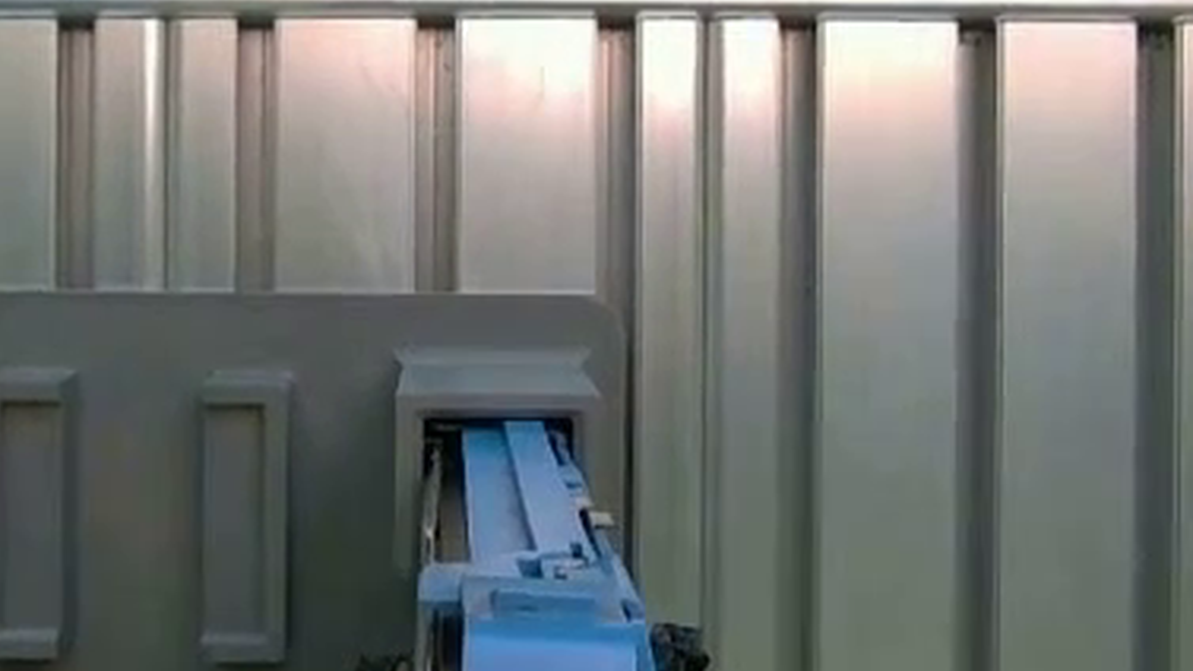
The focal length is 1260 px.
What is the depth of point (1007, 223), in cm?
27.4
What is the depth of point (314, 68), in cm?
27.4
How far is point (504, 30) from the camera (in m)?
0.274
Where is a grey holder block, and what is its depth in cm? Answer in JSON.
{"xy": [242, 403], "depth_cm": 25.8}
